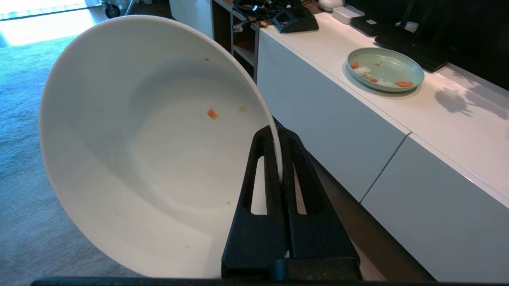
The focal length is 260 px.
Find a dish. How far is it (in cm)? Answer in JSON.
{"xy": [386, 70], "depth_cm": 71.5}
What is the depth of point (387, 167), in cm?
62.6
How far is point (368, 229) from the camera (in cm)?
84.6
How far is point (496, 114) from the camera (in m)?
0.595
